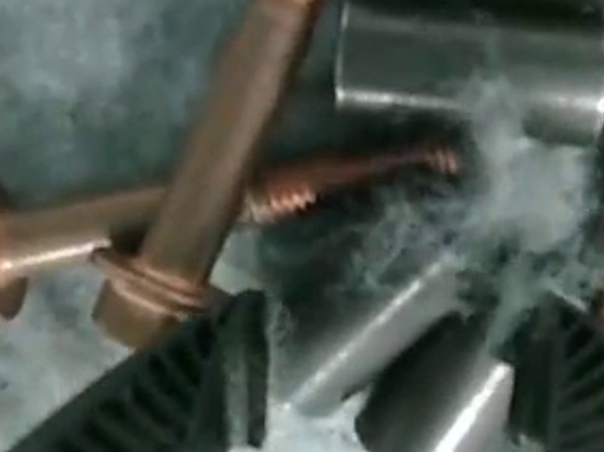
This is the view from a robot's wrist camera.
Point <485, 22> is at a depth of 12 cm.
Looking through the camera, point <272, 378> is about 12 cm away.
distance from point <302, 278> to point <272, 378> is roughly 2 cm
